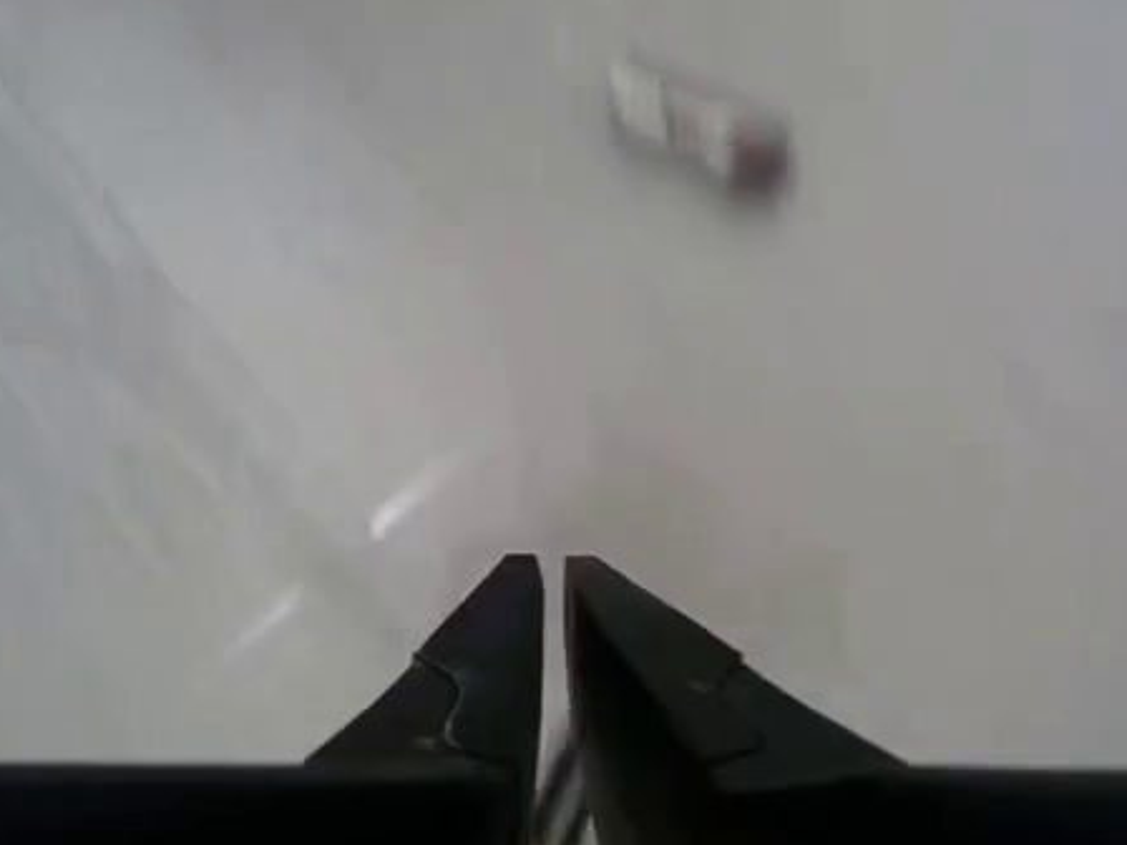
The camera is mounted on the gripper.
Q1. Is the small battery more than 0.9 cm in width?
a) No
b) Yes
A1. b) Yes

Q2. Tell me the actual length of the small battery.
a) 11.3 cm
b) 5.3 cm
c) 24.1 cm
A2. b) 5.3 cm

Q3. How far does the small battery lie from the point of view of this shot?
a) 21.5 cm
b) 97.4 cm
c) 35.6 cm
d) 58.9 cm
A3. a) 21.5 cm

